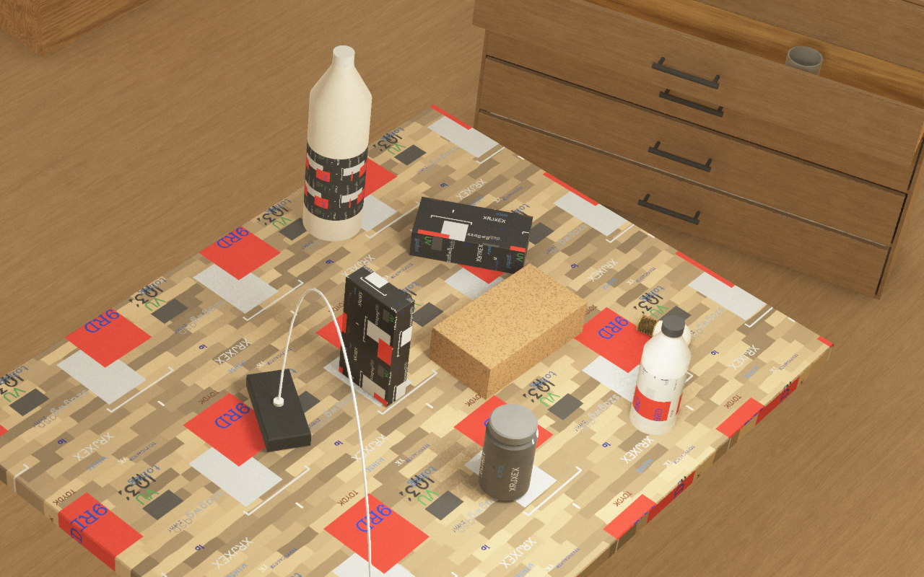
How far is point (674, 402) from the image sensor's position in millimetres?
2788

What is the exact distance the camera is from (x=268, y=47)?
4584mm

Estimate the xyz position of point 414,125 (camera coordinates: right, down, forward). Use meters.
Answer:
(-0.075, -0.258, 3.277)

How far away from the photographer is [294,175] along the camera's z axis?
426.7cm

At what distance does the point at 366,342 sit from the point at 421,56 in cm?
193.1

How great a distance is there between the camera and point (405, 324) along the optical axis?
2730mm

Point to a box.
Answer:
[471,235]

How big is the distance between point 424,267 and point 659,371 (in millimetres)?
449

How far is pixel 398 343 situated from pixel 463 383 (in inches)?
6.12

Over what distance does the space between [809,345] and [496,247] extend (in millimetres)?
472

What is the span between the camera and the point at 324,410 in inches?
110.18

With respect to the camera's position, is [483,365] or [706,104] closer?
[483,365]

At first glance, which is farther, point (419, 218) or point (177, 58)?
point (177, 58)

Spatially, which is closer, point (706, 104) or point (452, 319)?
point (452, 319)

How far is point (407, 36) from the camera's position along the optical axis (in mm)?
4665

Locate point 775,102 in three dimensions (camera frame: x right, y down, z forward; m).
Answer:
(0.577, -0.342, 3.822)

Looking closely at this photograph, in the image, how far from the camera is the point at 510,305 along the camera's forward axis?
2897 mm

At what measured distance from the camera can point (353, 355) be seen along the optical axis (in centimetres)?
281.1
